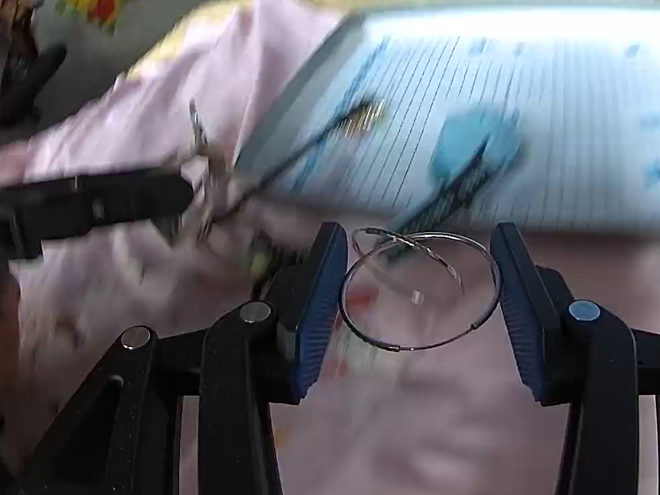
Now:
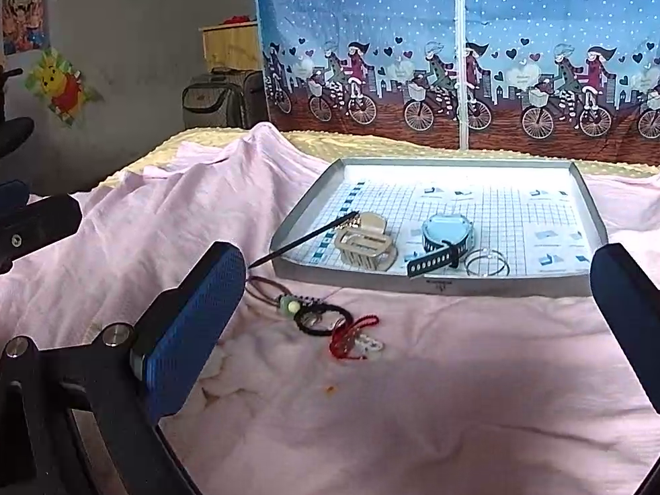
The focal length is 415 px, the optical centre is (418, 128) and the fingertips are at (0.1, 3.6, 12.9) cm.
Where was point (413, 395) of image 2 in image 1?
[419, 450]
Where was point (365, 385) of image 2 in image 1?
[337, 426]
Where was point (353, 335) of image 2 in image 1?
[335, 321]
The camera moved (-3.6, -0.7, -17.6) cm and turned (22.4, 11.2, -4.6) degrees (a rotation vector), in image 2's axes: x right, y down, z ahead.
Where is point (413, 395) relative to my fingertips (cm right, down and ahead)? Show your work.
Same point in image 1: (419, 450)
Lens distortion: too large to triangulate
Depth by eye ≈ 24.0 cm
Right of the camera ≈ -0.3 cm
Down from the camera ≈ 18.2 cm
From the fingertips = (right, down, depth) − fingertips = (-0.3, 18.2, 24.0) − (0.1, 3.6, 12.9) = (-0.4, 14.6, 11.1) cm
If I closed now, would that point be between the fingertips? no
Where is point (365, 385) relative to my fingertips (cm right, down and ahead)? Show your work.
Same point in image 1: (337, 426)
Lens distortion: too large to triangulate
Depth by eye ≈ 24.6 cm
Right of the camera ≈ -3.6 cm
Down from the camera ≈ 17.8 cm
From the fingertips = (right, down, depth) − fingertips = (-3.6, 17.8, 24.6) − (0.1, 3.6, 12.9) = (-3.7, 14.2, 11.7) cm
If I closed now, would that point be between the fingertips? no
